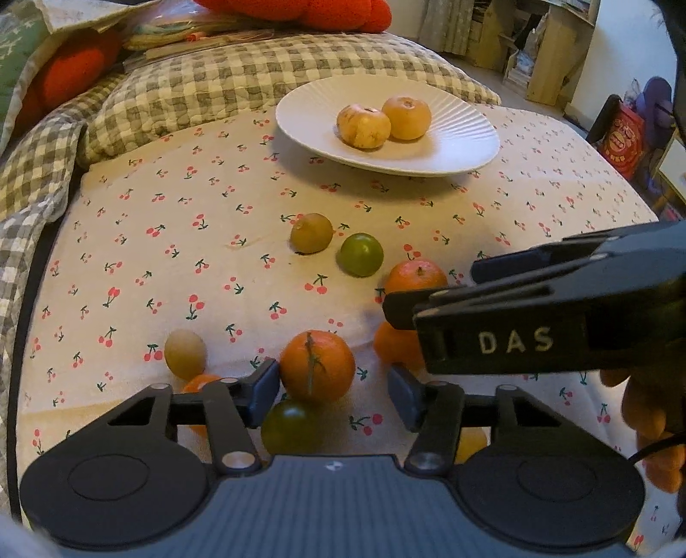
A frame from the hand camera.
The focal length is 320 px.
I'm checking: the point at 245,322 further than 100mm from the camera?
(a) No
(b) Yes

(b) Yes

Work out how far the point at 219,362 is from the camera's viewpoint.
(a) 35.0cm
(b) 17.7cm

(b) 17.7cm

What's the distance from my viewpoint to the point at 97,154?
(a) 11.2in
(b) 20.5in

(a) 11.2in

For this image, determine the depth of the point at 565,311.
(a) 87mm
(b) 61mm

(b) 61mm

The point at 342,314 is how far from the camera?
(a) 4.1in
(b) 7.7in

(b) 7.7in

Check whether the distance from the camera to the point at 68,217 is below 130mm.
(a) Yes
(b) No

(b) No

